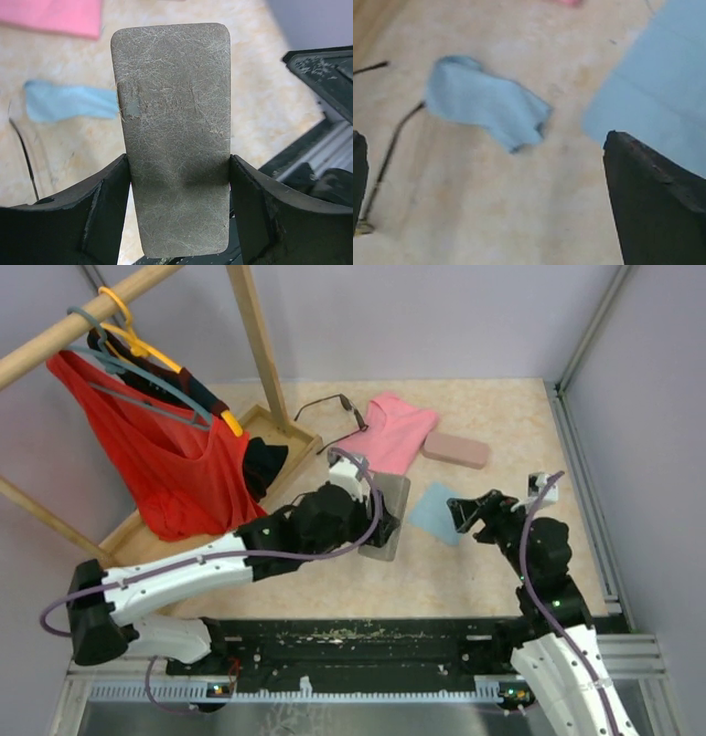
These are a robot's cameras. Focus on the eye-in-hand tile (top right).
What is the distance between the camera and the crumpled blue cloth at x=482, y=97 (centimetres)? 43.9 centimetres
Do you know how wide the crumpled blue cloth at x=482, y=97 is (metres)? 0.048 metres
